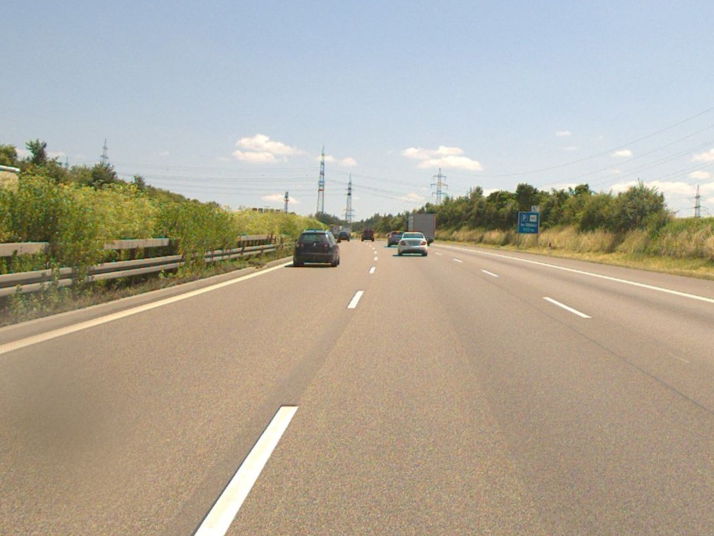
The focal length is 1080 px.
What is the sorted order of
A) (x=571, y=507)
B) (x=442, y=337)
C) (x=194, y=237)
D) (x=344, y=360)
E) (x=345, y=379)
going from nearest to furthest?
(x=571, y=507), (x=345, y=379), (x=344, y=360), (x=442, y=337), (x=194, y=237)

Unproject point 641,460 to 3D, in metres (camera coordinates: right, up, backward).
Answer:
(1.92, -1.24, -7.21)

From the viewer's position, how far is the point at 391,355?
13091mm

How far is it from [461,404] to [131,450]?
3189 mm

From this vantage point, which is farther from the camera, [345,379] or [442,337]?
[442,337]

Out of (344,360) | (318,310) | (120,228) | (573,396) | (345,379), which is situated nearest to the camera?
(573,396)

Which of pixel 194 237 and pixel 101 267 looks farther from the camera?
pixel 194 237

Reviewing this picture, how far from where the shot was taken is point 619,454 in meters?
7.39

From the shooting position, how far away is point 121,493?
639 cm

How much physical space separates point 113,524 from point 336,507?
46.0 inches

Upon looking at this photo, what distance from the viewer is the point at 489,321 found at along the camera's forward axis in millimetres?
17945

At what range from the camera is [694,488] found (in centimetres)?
634

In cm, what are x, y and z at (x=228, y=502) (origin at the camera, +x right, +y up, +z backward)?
(-71, -124, -614)

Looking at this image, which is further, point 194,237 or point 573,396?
point 194,237

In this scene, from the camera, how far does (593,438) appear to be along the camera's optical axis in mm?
7901

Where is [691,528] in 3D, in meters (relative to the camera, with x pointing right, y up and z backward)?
(1.77, -1.31, -5.63)

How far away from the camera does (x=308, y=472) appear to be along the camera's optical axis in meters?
6.88

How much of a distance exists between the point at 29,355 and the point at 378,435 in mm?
6333

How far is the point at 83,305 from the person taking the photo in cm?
1860

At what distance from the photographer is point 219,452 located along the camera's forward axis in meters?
7.51

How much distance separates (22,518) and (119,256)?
59.8 feet

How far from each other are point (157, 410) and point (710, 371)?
614 centimetres

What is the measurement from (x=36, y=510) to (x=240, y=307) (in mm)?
15026
